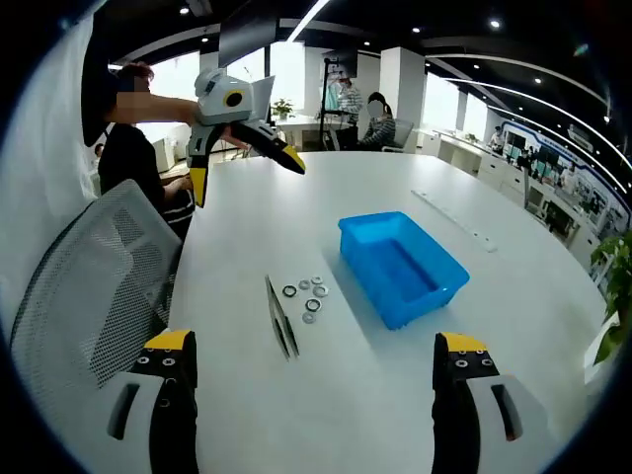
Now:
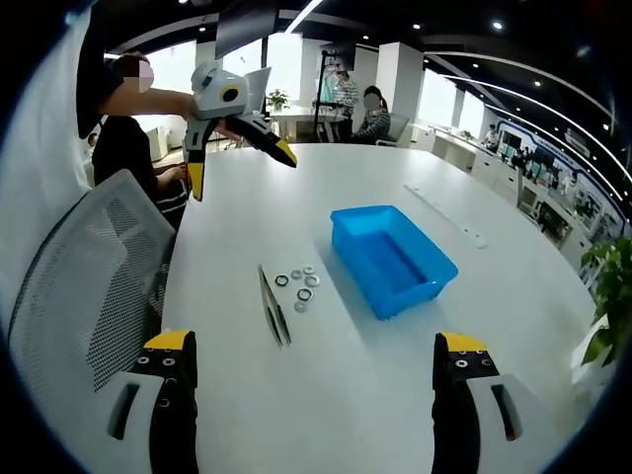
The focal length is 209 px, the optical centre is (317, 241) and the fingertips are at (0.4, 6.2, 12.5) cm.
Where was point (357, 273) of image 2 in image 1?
[366, 281]
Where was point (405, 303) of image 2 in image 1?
[416, 312]
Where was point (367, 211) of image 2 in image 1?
[376, 219]
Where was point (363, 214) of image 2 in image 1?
[372, 222]
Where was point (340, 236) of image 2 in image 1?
[348, 244]
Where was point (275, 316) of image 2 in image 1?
[283, 328]
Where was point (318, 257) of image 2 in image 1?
[326, 266]
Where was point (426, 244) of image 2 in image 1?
[435, 251]
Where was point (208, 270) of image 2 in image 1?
[215, 280]
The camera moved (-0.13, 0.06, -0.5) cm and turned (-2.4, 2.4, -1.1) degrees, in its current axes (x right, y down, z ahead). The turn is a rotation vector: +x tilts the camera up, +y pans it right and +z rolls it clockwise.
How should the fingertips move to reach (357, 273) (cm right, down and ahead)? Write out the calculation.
Same point in image 1: (366, 281)
Lens distortion: small
Corrected for the turn = (366, 281) rotated by (2.4, -2.4, 1.1) degrees = (356, 273)
Parallax in x = 356 - 357 = -1 px, too small to triangulate
Depth ≈ 26.1 cm
Right of the camera ≈ 5.2 cm
Down from the camera ≈ 4.0 cm
Offset = (right, down, depth) - fingertips = (5.2, 4.0, 26.1) - (0.4, 6.2, 12.5) = (4.8, -2.2, 13.6) cm
Would closing now pinch that exact spot? no
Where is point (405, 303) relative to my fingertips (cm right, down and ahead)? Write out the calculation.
Same point in image 1: (416, 312)
Lens distortion: too large to triangulate
Depth ≈ 20.9 cm
Right of the camera ≈ 9.7 cm
Down from the camera ≈ 6.9 cm
Offset = (right, down, depth) - fingertips = (9.7, 6.9, 20.9) - (0.4, 6.2, 12.5) = (9.3, 0.7, 8.4) cm
Would closing now pinch that exact spot? no
